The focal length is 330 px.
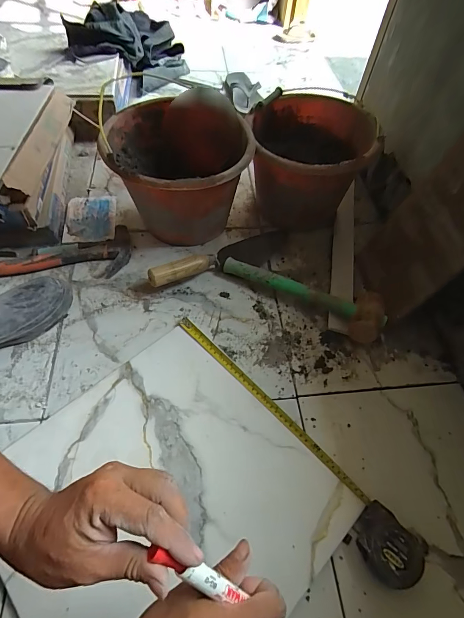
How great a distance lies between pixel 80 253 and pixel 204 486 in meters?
0.494

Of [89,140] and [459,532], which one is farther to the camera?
[89,140]

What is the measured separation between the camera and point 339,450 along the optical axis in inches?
20.10

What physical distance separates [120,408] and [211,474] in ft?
0.564

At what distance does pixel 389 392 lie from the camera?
0.566 meters

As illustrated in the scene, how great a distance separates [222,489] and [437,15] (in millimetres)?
877

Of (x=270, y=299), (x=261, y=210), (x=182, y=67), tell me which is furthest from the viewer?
(x=182, y=67)

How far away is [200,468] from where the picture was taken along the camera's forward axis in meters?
0.474

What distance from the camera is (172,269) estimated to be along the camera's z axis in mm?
605

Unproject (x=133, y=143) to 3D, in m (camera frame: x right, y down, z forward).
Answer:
(-0.207, -0.347, 0.696)

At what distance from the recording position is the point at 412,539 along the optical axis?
423 millimetres

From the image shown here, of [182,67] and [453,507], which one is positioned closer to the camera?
[453,507]

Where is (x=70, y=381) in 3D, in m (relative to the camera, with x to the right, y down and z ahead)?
(-0.267, 0.121, 0.548)

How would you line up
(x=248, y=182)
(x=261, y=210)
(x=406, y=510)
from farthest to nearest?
(x=248, y=182) > (x=261, y=210) > (x=406, y=510)

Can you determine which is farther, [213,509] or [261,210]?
[261,210]

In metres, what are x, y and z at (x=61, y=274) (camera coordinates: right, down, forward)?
(-0.346, -0.071, 0.674)

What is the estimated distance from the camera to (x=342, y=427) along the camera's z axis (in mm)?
529

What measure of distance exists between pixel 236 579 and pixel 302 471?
0.770ft

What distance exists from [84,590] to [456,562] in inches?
18.70

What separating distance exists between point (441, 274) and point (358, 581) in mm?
441

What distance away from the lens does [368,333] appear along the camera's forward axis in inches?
22.31

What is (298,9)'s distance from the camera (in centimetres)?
147.0

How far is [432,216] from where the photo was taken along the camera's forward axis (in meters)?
0.549
